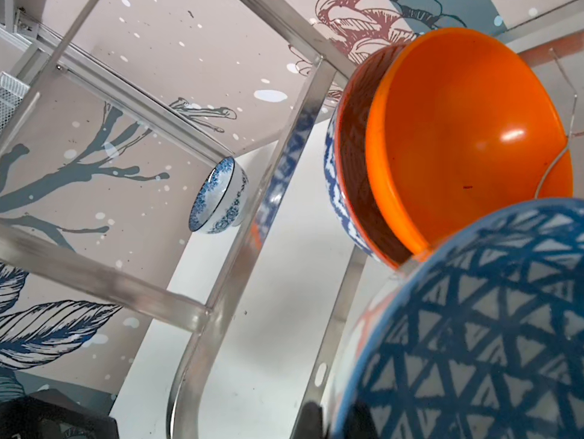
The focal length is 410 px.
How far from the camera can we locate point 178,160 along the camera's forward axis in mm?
861

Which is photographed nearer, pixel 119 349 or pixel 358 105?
pixel 358 105

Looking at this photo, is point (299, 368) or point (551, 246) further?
point (299, 368)

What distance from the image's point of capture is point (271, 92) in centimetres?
63.8

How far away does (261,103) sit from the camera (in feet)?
2.22

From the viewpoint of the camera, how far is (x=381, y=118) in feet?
0.52

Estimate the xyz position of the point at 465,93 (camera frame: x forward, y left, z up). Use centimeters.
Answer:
(20.2, -9.2, 6.3)

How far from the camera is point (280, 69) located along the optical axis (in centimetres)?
57.8

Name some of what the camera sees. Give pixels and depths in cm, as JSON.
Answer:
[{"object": "orange bowl", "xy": [465, 133], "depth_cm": 21.0}]

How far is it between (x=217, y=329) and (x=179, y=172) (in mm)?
698

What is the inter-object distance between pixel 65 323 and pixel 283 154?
2.216 feet

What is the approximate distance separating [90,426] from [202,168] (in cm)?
66.4

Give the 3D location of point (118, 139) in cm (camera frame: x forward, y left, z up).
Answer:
(80.4, 32.4, 14.5)

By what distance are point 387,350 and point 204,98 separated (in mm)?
693

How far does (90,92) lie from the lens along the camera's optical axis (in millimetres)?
782

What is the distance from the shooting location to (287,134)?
22.6 centimetres

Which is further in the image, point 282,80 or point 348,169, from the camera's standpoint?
point 282,80

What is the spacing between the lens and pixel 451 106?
20.7 cm
